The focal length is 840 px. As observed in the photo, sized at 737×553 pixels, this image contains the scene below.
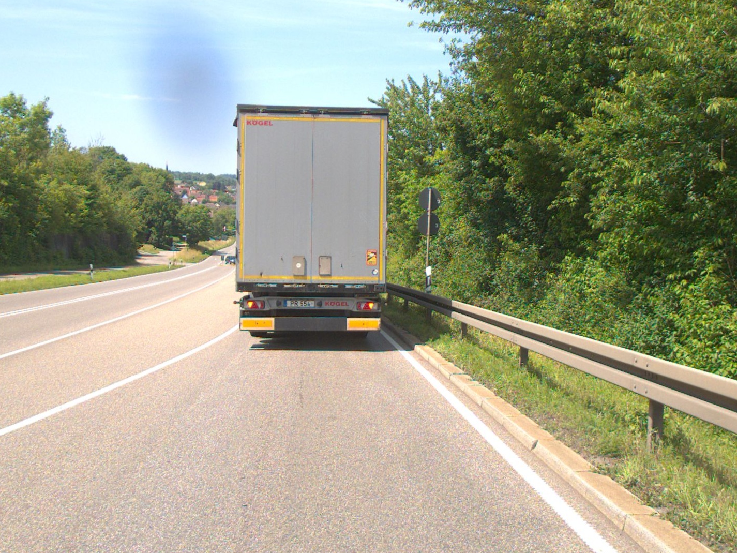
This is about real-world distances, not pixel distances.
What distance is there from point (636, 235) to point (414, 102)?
27653 mm

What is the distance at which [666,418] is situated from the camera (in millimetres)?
6444

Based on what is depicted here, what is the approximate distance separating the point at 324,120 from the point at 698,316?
6537 millimetres

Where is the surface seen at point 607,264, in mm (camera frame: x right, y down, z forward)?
(4186, -199, 14739)

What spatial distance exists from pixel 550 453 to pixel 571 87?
10465 millimetres

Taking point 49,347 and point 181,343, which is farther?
point 181,343

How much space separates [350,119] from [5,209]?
51.0 meters

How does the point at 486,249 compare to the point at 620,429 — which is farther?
the point at 486,249

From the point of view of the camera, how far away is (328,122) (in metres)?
14.0

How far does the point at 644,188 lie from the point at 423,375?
14.3ft

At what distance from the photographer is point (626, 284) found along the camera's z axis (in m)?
13.8

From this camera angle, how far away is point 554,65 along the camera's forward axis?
15.8 metres

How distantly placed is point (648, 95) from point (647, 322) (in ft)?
9.88

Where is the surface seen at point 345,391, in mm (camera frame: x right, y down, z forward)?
(-272, 1278, 9738)

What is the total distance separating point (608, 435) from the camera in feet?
21.4

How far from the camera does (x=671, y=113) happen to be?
13.2 metres

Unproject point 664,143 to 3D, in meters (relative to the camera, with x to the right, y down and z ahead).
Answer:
(4.37, -1.88, 12.45)

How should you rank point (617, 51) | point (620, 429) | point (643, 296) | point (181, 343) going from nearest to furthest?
1. point (620, 429)
2. point (617, 51)
3. point (643, 296)
4. point (181, 343)

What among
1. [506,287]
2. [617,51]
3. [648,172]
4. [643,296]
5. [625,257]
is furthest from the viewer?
[506,287]

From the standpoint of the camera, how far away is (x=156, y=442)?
278 inches

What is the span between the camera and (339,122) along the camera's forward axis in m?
14.0

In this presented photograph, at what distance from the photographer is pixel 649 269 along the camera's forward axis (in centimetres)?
1356

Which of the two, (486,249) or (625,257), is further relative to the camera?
(486,249)
